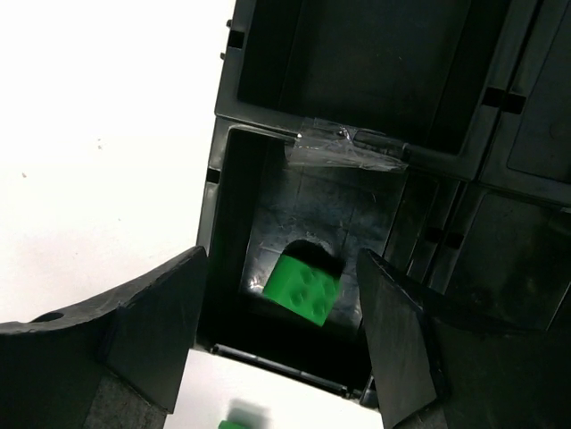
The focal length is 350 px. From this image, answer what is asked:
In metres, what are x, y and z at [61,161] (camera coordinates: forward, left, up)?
(0.271, 0.181, 0.040)

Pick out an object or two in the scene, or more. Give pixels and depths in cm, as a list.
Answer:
- green lego (303, 286): 24.1 cm

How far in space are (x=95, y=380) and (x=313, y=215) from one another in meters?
0.19

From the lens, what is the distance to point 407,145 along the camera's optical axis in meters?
0.15

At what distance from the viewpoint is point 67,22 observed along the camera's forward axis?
24.1 cm

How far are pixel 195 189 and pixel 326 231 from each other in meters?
0.10

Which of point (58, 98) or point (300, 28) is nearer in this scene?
point (300, 28)

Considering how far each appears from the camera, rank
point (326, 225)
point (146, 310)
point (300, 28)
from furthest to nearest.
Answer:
point (326, 225) > point (300, 28) > point (146, 310)

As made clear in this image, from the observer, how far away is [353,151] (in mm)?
147

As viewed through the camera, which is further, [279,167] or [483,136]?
[279,167]

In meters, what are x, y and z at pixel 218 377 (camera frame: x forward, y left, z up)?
(0.297, 0.063, -0.140)

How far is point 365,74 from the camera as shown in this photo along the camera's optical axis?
0.714 ft

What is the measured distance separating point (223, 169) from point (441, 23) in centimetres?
15.2

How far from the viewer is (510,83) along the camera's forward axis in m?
0.14

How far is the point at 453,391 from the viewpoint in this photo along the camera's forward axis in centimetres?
6.0

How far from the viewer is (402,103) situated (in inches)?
8.52

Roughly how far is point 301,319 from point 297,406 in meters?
0.08

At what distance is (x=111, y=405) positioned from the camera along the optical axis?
7.5 cm
